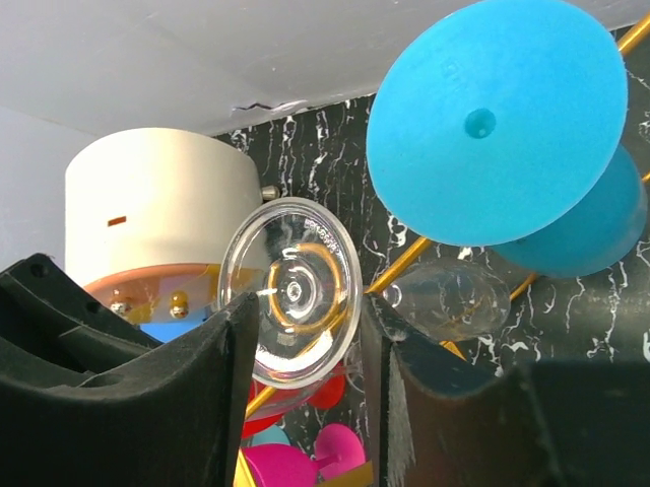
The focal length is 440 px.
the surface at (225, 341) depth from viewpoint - 10.2 centimetres.
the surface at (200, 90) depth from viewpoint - 64.3 centimetres.
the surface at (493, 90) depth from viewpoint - 11.9 centimetres.
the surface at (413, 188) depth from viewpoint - 12.5 centimetres.
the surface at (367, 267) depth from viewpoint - 54.5 centimetres.
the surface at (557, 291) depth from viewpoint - 41.2 centimetres.
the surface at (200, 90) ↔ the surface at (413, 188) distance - 59.4 centimetres.
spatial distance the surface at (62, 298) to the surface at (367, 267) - 37.9 centimetres.
